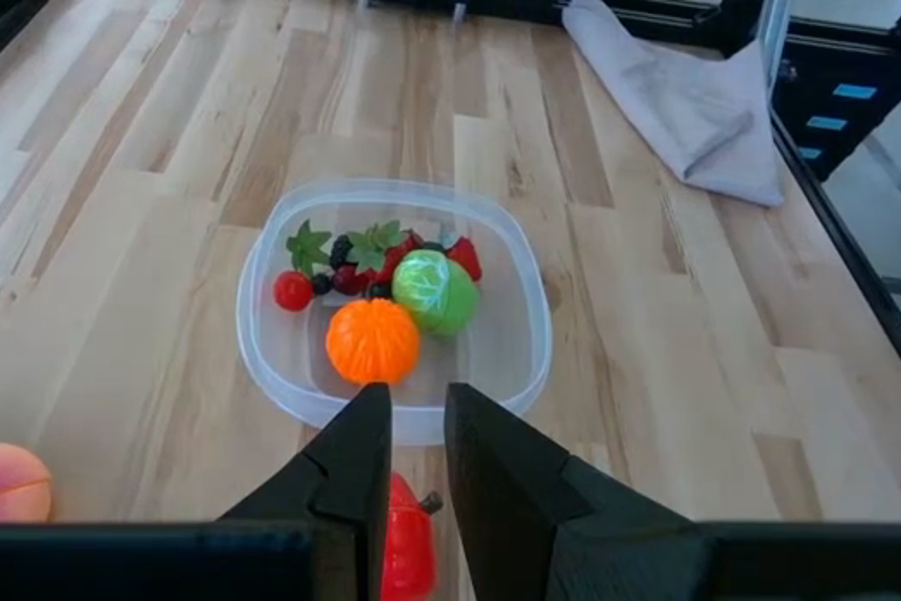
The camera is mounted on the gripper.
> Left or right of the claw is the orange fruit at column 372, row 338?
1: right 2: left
2
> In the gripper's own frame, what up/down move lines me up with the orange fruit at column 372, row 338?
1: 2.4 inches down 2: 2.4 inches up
1
